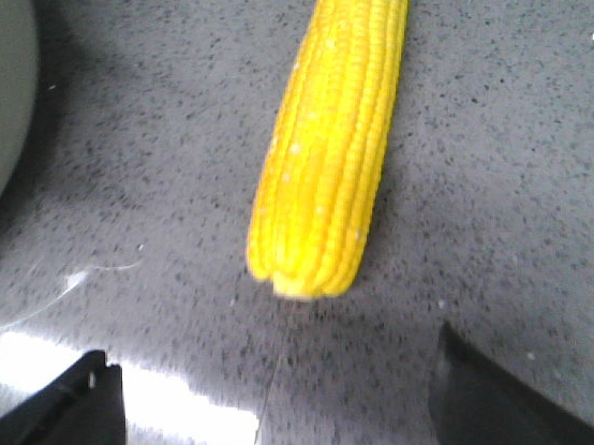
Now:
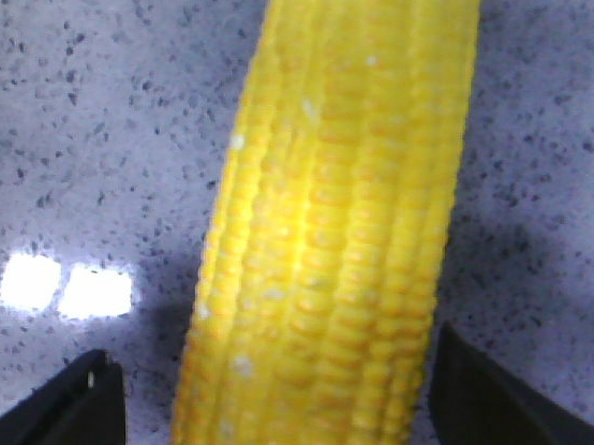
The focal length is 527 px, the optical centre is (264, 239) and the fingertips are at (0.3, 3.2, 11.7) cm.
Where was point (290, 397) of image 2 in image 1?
[316, 159]
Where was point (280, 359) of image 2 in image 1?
[312, 143]
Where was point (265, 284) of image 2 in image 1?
[306, 114]
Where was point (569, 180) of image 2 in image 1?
[465, 117]
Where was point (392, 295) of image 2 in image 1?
[363, 115]
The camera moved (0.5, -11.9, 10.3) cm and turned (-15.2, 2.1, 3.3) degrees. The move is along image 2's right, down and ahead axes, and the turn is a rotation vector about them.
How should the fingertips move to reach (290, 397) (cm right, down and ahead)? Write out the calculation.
Match in image 1: (316, 159)
Lens distortion: small
Corrected for the turn = (316, 159) rotated by (15.2, -2.1, -3.3) degrees = (291, 4)
Parallax in y = 4 - 397 = -393 px
Pixels from centre = 4 - 239 = -235 px
Depth = (focal length · move down - pixels from centre · move ahead) / parallax = (527 · (-11.9) - (-235) · 10.3) / (-393) = (-6271.3 - (-2420.5)) / (-393) = -3850.8 / (-393) = 9.8 cm
Right of the camera = (x - centre x) · depth / focal length = (290 - 264) · 9.8 / 527 = 0.5 cm
Down from the camera = (y - centre y) · depth / focal length = (397 - 239) · 9.8 / 527 = 2.9 cm
From the fingertips = (right, down, depth) - fingertips = (0.5, 2.9, 9.8) - (0.3, 3.2, 11.7) = (0.2, -0.3, -1.9) cm
Between the fingers? yes
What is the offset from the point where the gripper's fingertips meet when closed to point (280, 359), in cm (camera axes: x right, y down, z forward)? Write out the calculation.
Match in image 1: (312, 143)
Lens distortion: small
Corrected for the turn = (312, 143) rotated by (15.2, -2.1, -3.3) degrees = (286, -14)
Parallax in y = -14 - 359 = -373 px
Pixels from centre = -14 - 239 = -253 px
Depth = (focal length · move down - pixels from centre · move ahead) / parallax = (527 · (-11.9) - (-253) · 10.3) / (-373) = (-6271.3 - (-2605.9)) / (-373) = -3665.4 / (-373) = 9.8 cm
Right of the camera = (x - centre x) · depth / focal length = (280 - 264) · 9.8 / 527 = 0.3 cm
Down from the camera = (y - centre y) · depth / focal length = (359 - 239) · 9.8 / 527 = 2.2 cm
From the fingertips = (right, down, depth) - fingertips = (0.3, 2.2, 9.8) - (0.3, 3.2, 11.7) = (0.0, -1.0, -1.9) cm
Between the fingers? maybe
